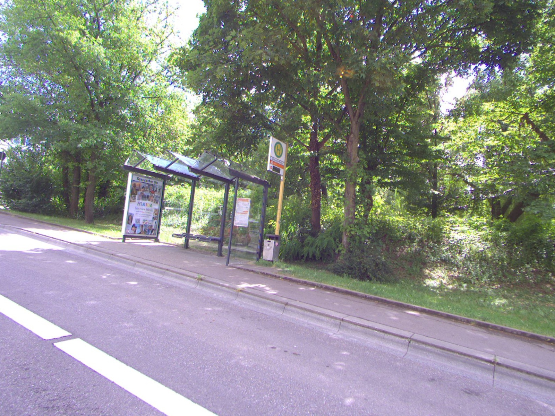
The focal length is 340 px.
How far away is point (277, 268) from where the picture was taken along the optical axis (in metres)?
9.16

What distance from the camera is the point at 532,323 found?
605 cm

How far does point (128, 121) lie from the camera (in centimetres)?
1573

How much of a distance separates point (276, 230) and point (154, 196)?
4.43 m

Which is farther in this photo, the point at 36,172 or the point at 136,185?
the point at 36,172

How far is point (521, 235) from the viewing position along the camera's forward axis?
40.8 feet

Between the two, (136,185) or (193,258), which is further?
(136,185)

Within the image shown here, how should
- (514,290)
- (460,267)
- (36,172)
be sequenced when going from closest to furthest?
1. (514,290)
2. (460,267)
3. (36,172)

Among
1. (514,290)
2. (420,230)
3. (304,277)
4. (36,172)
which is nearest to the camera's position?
(304,277)

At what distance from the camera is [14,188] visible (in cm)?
1947

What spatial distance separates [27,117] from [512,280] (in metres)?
17.4

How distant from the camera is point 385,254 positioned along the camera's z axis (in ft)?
33.3

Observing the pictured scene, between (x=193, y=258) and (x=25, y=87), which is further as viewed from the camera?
(x=25, y=87)

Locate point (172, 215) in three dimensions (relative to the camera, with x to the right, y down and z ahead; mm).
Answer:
(-5722, 409, 19091)

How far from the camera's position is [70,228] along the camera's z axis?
1321cm

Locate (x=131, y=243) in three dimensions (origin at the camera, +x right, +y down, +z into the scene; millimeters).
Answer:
(-4701, 1125, 11241)

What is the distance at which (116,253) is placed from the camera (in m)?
8.67

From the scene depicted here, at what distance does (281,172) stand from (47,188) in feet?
51.8

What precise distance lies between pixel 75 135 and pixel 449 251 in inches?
571

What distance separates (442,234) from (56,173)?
76.0 ft

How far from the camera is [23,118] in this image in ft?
42.9

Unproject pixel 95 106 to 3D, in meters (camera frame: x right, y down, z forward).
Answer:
(-8.19, -4.41, 15.93)

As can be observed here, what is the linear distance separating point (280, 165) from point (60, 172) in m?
19.7
